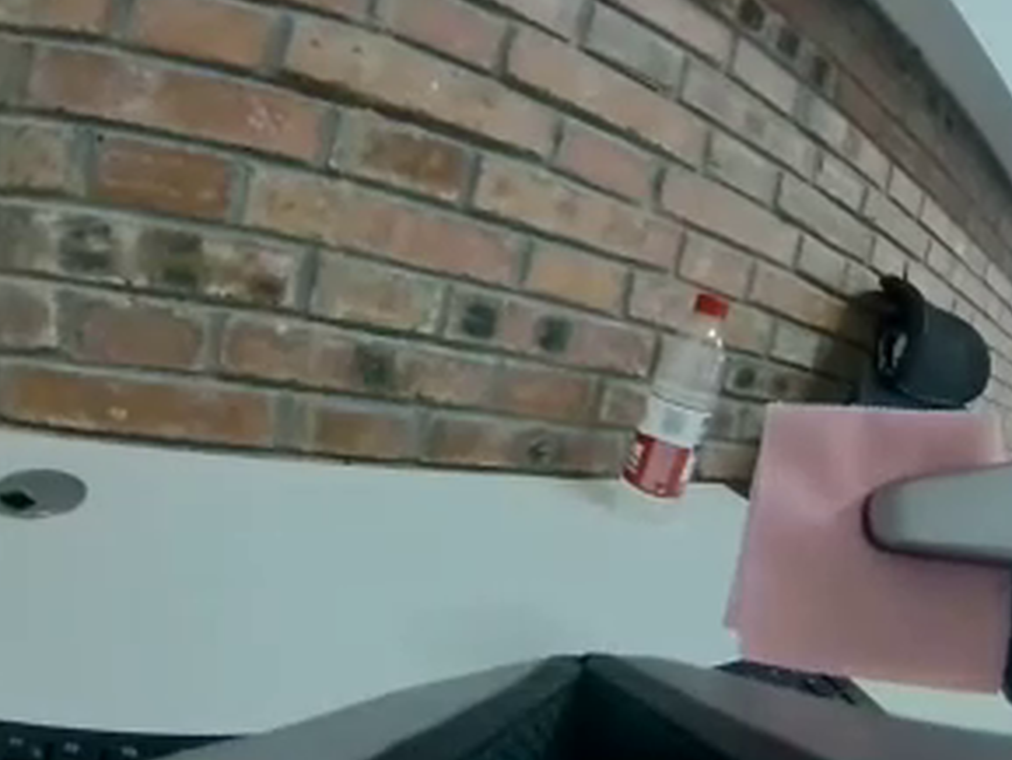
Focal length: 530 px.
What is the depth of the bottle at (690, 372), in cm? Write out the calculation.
Actual span ≈ 19.2 cm
Edge pixels: (651, 491), (716, 295)
Span in pixels = √((716 − 651)² + (491 − 295)²) = 206 px
Depth = focal length × actual span ÷ span in pixels = 530 × 19.2 ÷ 206 = 49.4 cm
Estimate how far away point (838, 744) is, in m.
0.068
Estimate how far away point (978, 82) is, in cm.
58.5
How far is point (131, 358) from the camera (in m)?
0.343
